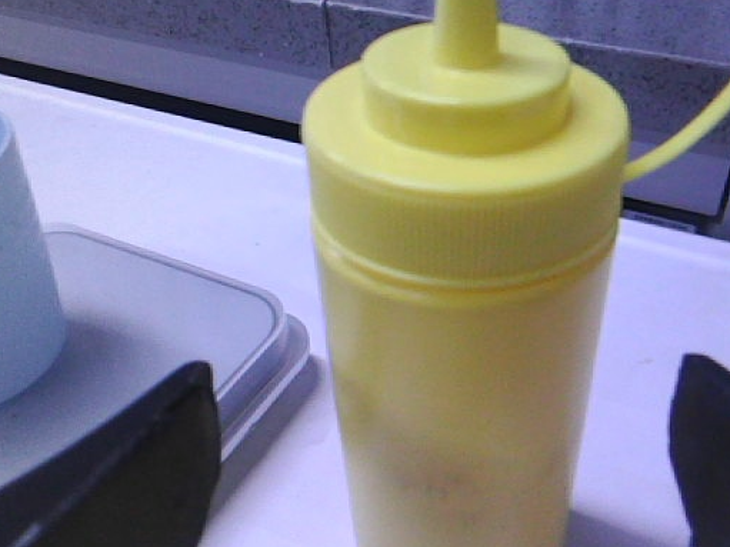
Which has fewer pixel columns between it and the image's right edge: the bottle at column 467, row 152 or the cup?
the bottle
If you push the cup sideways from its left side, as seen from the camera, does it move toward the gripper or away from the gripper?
toward the gripper
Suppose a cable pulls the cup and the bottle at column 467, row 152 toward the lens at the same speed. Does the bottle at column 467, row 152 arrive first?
yes
